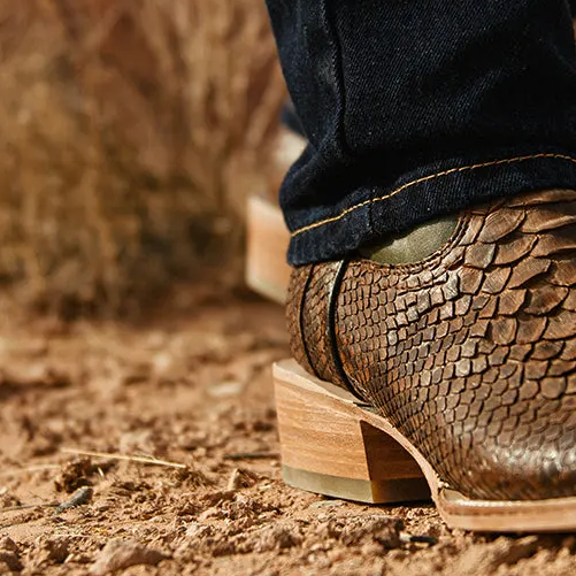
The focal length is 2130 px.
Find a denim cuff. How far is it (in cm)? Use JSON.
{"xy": [437, 202], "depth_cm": 93.2}
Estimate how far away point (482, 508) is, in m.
0.894
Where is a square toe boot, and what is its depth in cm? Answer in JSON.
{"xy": [563, 385], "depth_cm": 89.5}
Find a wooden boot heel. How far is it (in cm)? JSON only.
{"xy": [338, 444], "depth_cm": 98.8}
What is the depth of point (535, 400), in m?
0.895
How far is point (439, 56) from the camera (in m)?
0.923
